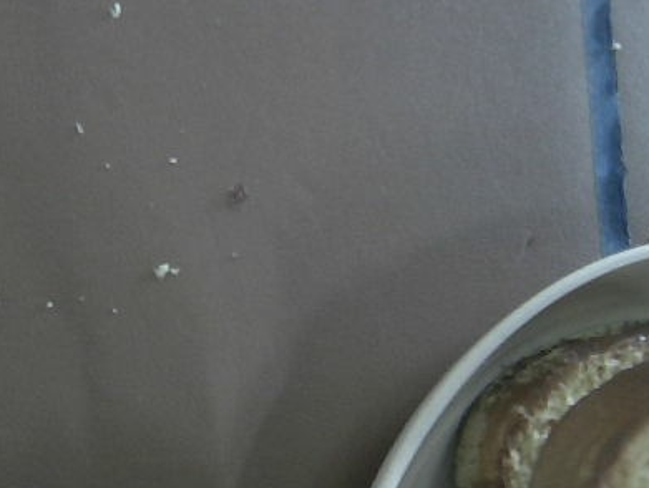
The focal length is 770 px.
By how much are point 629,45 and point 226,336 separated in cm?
13.9

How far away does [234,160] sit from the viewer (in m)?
0.175

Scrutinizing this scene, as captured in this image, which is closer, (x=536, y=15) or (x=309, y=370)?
(x=309, y=370)

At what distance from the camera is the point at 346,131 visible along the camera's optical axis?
186mm

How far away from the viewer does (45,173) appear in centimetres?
15.8

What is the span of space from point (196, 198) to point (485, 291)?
0.077 meters

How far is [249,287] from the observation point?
174mm

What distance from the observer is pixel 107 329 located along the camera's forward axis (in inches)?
6.34

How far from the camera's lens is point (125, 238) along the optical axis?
0.164 m

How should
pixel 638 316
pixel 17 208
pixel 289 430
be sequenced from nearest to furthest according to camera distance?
pixel 17 208 < pixel 289 430 < pixel 638 316

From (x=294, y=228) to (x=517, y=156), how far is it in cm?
6.5

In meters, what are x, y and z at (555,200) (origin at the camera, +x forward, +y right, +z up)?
(0.208, 0.060, 0.011)

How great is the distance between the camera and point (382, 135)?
19.0 cm

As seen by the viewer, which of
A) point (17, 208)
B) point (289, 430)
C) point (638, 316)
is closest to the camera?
point (17, 208)

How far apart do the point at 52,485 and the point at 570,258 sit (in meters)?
0.140

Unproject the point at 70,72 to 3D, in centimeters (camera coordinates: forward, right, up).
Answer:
(16.1, -5.4, 3.7)

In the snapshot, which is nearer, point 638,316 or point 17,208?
point 17,208

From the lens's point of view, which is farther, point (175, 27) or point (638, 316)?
point (638, 316)

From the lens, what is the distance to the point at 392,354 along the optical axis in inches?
7.37

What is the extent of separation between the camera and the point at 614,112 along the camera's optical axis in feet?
0.715

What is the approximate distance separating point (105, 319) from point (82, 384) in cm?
1.4

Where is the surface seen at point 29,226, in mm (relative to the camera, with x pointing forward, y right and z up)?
(156, -61, 4)

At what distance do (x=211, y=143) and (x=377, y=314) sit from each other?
5.6 cm
